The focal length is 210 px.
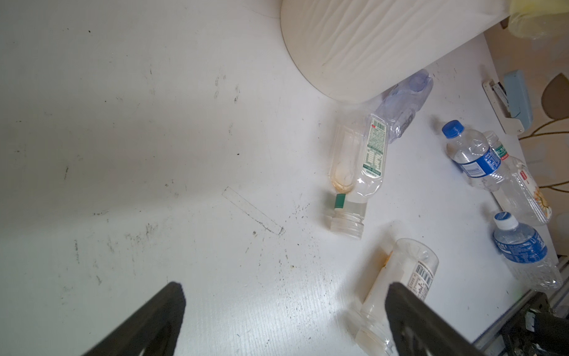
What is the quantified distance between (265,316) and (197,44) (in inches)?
12.42

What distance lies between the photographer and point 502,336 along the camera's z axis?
39.4 cm

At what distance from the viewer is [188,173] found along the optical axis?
0.231 metres

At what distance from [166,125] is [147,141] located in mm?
25

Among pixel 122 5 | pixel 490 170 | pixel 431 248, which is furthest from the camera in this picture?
pixel 490 170

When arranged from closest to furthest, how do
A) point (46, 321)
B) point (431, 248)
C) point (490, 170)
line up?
point (46, 321) → point (431, 248) → point (490, 170)

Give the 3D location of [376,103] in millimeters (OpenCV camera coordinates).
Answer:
(164, -124, 369)

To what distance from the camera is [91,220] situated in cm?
19.2

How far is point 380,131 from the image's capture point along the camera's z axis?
10.88 inches

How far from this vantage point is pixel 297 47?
0.293m

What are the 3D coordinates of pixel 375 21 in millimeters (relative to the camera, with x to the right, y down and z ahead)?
(92, -148, 208)

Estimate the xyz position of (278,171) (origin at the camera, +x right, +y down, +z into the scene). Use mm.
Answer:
(-8, -8, 274)

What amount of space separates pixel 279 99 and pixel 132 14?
0.625 ft

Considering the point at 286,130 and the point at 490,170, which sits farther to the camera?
the point at 490,170

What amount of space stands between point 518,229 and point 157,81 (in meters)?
0.652

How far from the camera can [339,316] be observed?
10.72 inches

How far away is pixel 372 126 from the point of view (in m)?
0.273

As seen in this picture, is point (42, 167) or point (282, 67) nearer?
point (42, 167)

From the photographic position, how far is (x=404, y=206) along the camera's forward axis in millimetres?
354

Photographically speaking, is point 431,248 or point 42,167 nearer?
point 42,167

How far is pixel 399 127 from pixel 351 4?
17.3 cm

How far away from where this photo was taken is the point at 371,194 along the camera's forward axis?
0.874 feet

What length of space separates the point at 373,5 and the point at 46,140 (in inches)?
12.85
